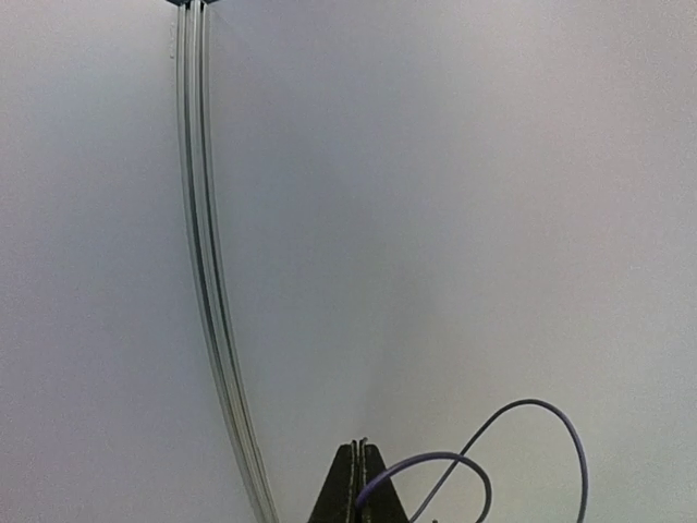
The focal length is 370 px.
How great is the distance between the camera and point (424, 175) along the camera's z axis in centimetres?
38.0

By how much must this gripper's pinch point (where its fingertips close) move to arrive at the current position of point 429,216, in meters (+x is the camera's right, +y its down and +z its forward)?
(0.079, -0.110, 0.296)

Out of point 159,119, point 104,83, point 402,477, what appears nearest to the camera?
point 104,83

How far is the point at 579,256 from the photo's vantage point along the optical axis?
35.9 centimetres

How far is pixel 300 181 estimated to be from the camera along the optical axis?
412 millimetres

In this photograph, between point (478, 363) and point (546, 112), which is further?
point (478, 363)

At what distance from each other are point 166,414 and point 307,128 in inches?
15.08

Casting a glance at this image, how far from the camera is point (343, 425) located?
0.484 metres

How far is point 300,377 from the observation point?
479 mm

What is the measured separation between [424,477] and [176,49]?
0.689m

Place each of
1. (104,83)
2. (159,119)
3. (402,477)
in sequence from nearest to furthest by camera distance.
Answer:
(104,83), (159,119), (402,477)

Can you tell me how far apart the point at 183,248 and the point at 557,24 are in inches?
20.53

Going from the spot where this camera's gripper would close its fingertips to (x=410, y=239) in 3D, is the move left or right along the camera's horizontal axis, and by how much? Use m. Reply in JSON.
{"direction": "right", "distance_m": 0.059}

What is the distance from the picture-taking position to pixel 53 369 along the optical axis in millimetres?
245

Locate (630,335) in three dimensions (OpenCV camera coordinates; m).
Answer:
(0.340, 0.082, 0.363)

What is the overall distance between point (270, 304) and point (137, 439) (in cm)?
23.8

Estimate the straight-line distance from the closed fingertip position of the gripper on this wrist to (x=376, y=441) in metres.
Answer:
0.432

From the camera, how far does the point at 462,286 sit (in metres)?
0.400

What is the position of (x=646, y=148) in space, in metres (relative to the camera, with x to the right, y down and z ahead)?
(0.328, -0.135, 0.309)

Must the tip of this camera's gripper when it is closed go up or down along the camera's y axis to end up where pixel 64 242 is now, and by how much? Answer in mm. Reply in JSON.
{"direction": "up", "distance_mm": 77}

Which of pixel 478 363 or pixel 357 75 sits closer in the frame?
pixel 357 75

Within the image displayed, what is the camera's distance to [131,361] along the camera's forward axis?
344 mm

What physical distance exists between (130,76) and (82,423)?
36.9 centimetres

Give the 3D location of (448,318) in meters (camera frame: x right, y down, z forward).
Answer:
(0.107, 0.057, 0.413)

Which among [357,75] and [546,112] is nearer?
[546,112]

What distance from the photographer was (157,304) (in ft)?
1.280

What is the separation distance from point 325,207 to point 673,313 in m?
0.460
